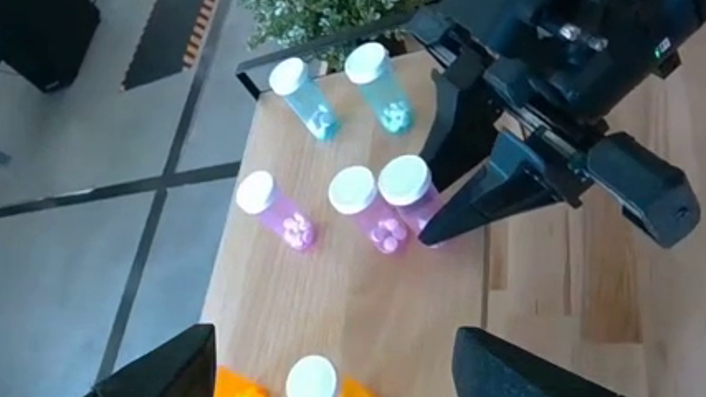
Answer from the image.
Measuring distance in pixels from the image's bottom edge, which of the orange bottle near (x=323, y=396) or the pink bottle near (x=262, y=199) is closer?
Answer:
the orange bottle
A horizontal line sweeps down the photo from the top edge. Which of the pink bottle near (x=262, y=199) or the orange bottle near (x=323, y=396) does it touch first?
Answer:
the pink bottle
